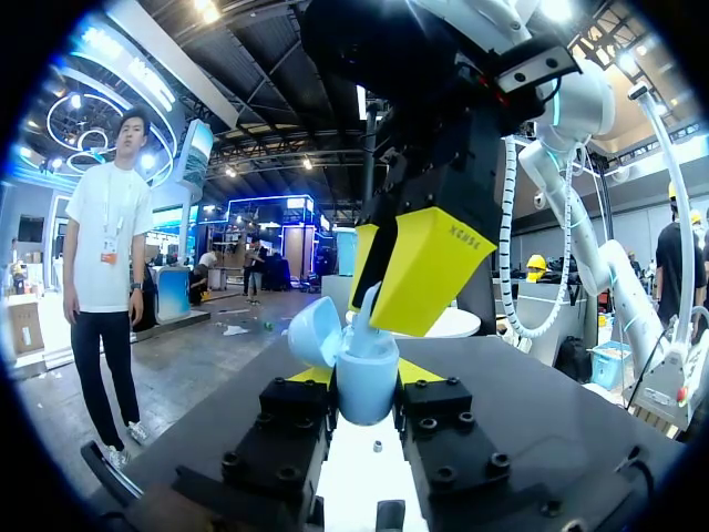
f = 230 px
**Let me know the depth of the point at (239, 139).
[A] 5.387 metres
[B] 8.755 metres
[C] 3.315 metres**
A

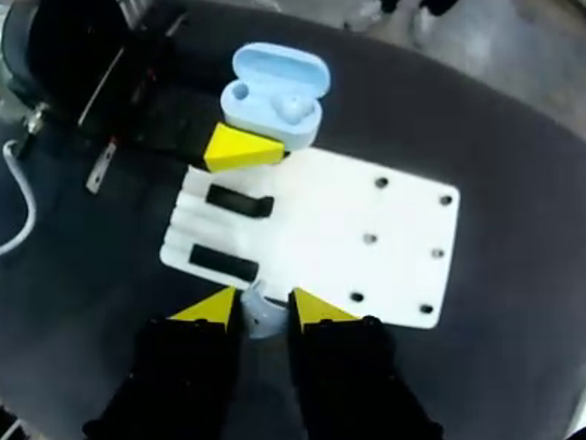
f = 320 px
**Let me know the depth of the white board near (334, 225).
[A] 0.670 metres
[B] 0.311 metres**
B

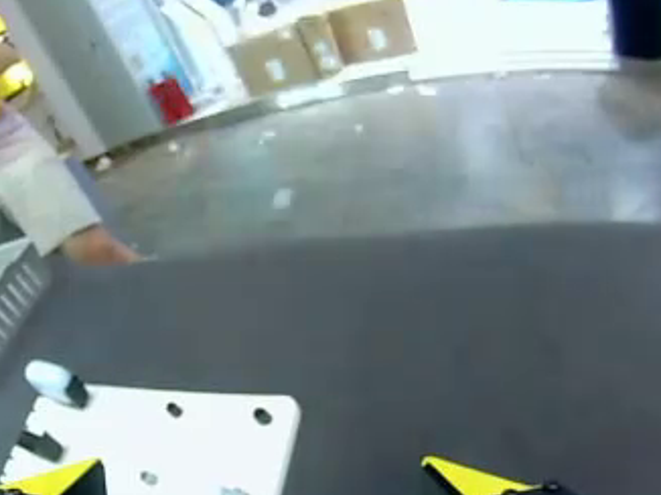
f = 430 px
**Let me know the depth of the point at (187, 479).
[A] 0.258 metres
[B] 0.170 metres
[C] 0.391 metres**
A

